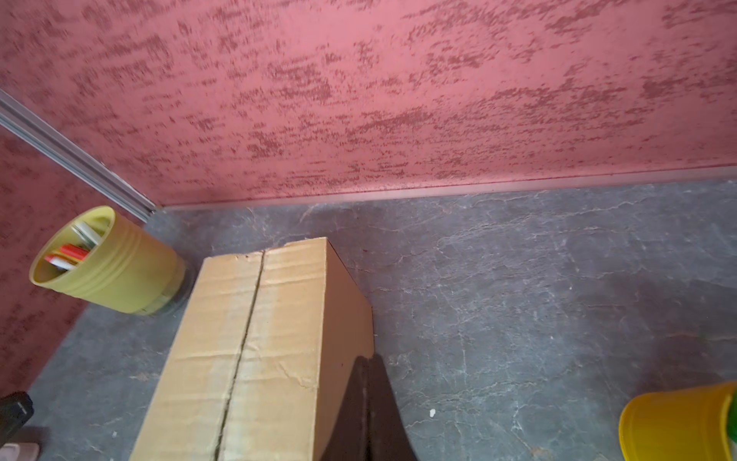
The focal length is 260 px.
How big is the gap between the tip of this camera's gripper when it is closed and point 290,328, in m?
0.113

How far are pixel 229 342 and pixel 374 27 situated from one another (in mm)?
314

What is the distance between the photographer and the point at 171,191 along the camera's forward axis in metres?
0.606

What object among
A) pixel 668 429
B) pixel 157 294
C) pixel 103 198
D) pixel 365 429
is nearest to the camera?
pixel 365 429

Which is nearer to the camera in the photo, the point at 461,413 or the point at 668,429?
the point at 668,429

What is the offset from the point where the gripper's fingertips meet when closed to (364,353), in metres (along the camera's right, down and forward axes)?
(0.002, 0.077, 0.179)

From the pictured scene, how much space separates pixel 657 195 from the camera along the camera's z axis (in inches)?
13.09

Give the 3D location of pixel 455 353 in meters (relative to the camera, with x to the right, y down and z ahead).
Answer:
(0.105, 0.140, 0.298)

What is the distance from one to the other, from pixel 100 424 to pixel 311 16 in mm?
575

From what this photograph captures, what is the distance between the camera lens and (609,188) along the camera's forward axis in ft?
1.163

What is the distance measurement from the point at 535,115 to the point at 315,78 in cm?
28.3

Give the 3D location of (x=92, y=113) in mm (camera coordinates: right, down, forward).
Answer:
(-467, -178, 446)

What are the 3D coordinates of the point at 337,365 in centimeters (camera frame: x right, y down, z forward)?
(-2.0, 10.0, 19.6)

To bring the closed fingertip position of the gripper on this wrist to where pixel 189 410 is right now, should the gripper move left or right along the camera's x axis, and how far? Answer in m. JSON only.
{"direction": "left", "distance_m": 0.119}

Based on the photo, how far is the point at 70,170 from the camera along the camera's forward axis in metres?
0.535

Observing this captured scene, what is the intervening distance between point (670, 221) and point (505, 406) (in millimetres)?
291

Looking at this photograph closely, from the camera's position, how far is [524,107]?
1.057 ft

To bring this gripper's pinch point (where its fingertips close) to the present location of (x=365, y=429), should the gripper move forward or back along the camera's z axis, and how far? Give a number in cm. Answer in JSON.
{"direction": "back", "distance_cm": 2.8}

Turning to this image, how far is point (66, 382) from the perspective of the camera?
0.421m

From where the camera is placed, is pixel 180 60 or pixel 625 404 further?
pixel 180 60

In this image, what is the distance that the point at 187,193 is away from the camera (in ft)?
1.983

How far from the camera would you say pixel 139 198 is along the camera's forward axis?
2.079 ft

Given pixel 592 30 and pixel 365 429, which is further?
pixel 592 30

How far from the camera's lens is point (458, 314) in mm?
320

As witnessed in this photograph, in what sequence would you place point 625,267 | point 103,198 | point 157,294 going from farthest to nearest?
point 103,198
point 157,294
point 625,267

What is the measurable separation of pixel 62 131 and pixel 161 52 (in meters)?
0.356

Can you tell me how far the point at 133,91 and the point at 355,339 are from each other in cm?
47.2
